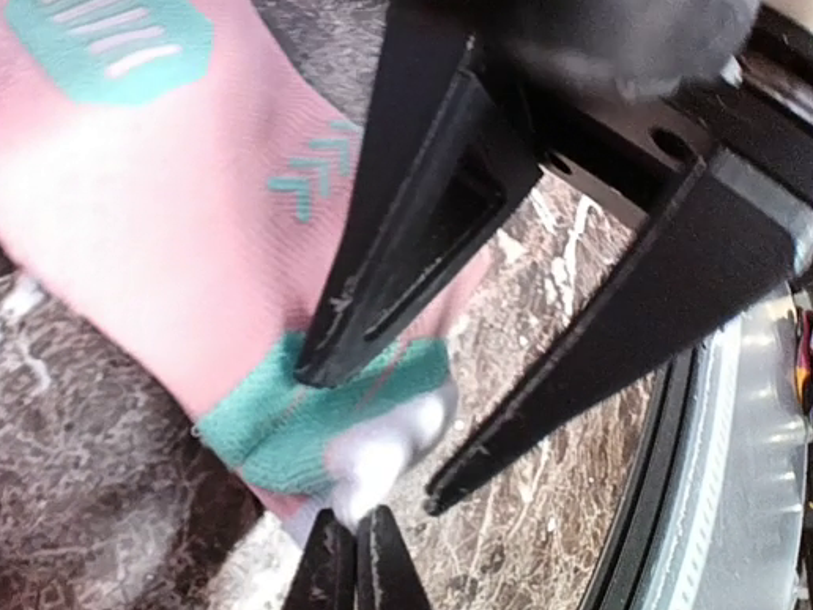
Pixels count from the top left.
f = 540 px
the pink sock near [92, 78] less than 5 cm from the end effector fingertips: no
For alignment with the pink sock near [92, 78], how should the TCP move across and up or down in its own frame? left 5.7 cm and up 7.4 cm
